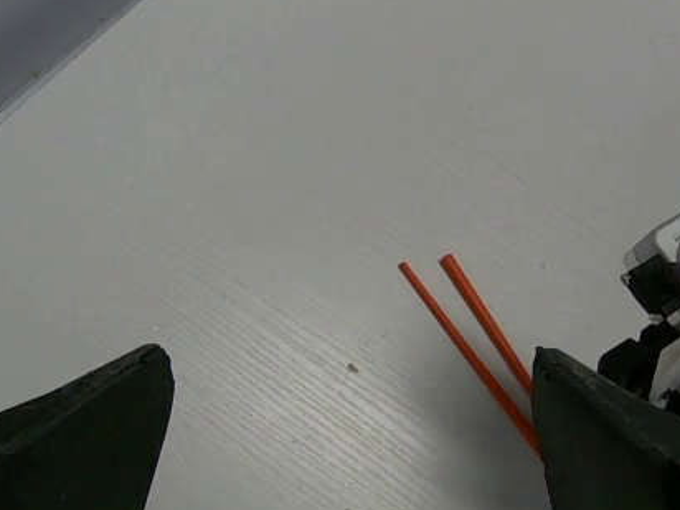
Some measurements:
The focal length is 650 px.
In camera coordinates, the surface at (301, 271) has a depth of 0.394 m.
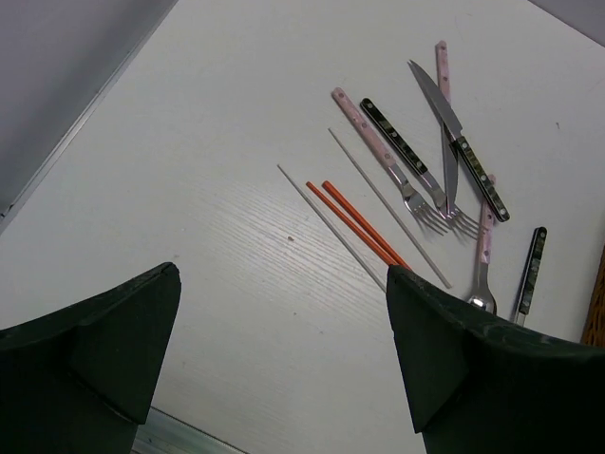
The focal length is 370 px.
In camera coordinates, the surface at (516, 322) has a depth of 0.435 m.
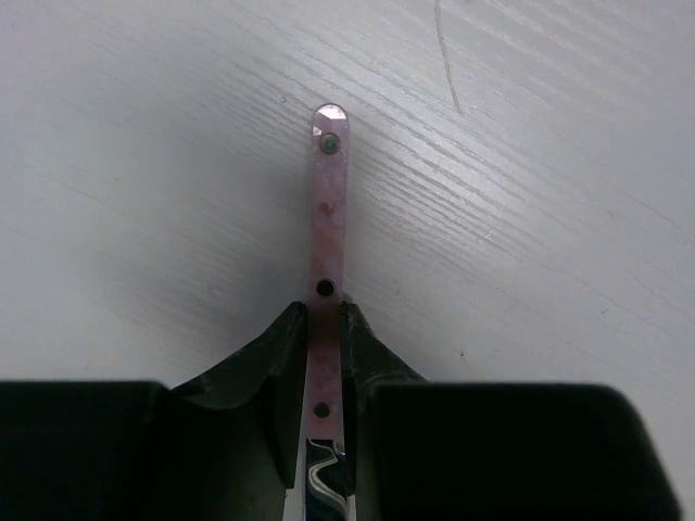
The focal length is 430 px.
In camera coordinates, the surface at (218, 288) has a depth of 0.146 m.
